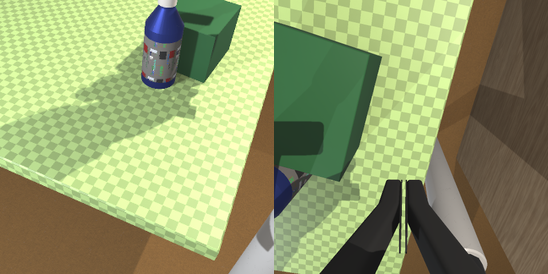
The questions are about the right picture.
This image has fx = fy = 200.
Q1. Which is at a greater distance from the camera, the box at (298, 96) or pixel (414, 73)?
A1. pixel (414, 73)

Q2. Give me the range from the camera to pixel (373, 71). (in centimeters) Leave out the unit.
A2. 22.1

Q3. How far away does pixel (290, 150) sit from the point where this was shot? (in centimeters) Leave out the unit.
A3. 20.1

